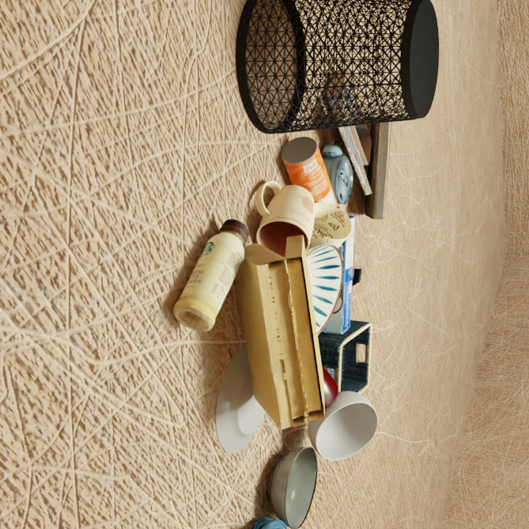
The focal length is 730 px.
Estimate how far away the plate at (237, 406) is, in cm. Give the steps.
Edges: (244, 346), (230, 453)
Real span ≈ 17.2 cm
Span in pixels = √((244 − 230)² + (453 − 346)²) = 108 px
Distance from the camera = focal length × real span ÷ span in pixels = 730 × 17.2 ÷ 108 = 116.3 cm
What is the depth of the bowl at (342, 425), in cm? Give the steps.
Edges: (369, 401), (318, 453)
Real span ≈ 13.6 cm
Span in pixels = √((369 − 318)² + (453 − 401)²) = 73 px
Distance from the camera = focal length × real span ÷ span in pixels = 730 × 13.6 ÷ 73 = 136.0 cm
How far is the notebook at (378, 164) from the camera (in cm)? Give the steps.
Edges: (380, 122), (374, 218)
Real span ≈ 20.0 cm
Span in pixels = √((380 − 374)² + (218 − 122)²) = 96 px
Distance from the camera = focal length × real span ÷ span in pixels = 730 × 20.0 ÷ 96 = 152.1 cm
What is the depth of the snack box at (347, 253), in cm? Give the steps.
Edges: (354, 217), (331, 334)
Real span ≈ 22.9 cm
Span in pixels = √((354 − 331)² + (334 − 217)²) = 119 px
Distance from the camera = focal length × real span ÷ span in pixels = 730 × 22.9 ÷ 119 = 140.5 cm
